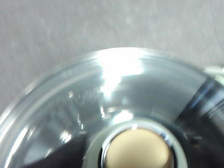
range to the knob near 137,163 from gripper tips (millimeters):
15
